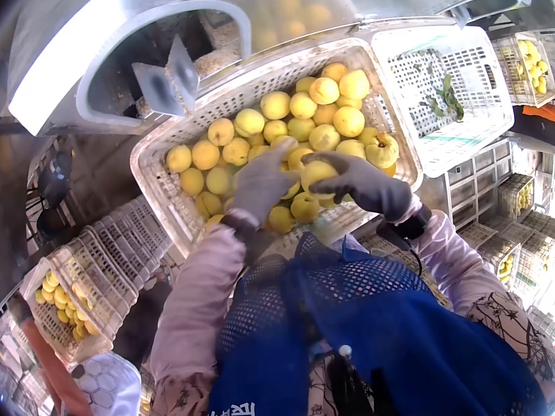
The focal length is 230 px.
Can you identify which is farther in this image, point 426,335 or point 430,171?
point 430,171

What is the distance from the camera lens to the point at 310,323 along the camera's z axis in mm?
202

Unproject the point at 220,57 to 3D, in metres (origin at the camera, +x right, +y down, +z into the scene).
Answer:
(-0.093, -0.226, 0.289)

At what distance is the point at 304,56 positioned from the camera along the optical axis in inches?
14.35

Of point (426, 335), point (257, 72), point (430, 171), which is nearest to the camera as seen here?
point (426, 335)

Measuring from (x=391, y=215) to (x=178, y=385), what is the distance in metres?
0.36

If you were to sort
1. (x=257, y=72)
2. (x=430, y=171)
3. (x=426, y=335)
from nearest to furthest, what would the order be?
(x=426, y=335), (x=257, y=72), (x=430, y=171)

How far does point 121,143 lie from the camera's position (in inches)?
48.50

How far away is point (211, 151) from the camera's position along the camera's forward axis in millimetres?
535

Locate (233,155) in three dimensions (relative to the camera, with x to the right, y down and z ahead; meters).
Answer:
(-0.109, -0.128, 0.551)

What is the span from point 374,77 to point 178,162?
0.48 meters

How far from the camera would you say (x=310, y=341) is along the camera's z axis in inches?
7.32

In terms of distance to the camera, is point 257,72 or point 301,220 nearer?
point 257,72

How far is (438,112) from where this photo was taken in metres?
0.66

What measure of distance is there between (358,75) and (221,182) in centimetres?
40.5

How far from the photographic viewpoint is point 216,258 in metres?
0.32

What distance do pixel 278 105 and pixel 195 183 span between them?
0.28 metres

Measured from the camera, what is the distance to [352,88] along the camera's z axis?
0.42m

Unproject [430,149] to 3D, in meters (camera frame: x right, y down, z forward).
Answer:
(0.463, -0.186, 0.581)

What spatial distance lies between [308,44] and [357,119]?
0.20 m

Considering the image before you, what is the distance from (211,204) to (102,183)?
2.964 ft

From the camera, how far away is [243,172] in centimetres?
41.1
